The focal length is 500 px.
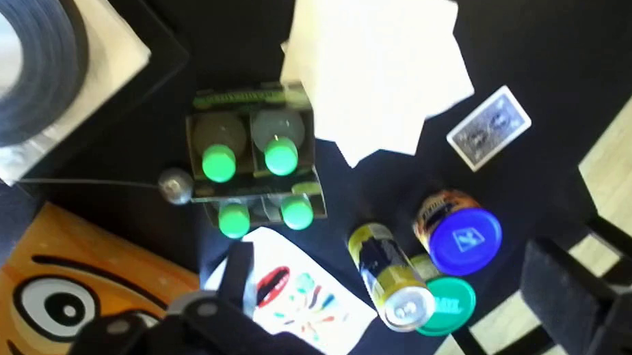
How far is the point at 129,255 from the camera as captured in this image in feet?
1.77

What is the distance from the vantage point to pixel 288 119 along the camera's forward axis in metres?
0.44

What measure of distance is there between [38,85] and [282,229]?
1.009 feet

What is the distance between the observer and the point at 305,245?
62.1 centimetres

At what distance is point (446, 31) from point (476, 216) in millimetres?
209

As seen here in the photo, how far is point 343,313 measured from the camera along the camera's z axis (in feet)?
2.13

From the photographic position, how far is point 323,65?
1.768 feet

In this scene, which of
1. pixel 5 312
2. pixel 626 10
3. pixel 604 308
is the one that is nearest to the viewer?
pixel 604 308

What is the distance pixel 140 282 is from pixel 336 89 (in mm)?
292

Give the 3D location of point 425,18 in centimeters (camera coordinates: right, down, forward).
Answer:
(11.4, -16.7, 54.1)

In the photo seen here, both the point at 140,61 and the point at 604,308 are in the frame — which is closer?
the point at 604,308

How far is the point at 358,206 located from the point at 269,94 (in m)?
0.20

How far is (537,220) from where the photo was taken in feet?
2.21

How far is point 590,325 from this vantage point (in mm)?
127

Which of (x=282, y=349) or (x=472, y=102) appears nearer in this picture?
(x=282, y=349)

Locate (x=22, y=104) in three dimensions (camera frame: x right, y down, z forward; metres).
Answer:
(-0.238, -0.059, 0.403)

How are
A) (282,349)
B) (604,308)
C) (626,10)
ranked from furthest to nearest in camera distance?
(626,10), (604,308), (282,349)

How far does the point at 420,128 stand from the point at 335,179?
115 millimetres

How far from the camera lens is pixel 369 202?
61.6 cm

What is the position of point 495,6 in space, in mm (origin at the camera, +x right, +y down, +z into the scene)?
(191, -183, 552)

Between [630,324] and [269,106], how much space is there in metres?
0.38

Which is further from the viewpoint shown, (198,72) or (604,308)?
(198,72)

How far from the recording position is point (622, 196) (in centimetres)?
167.8
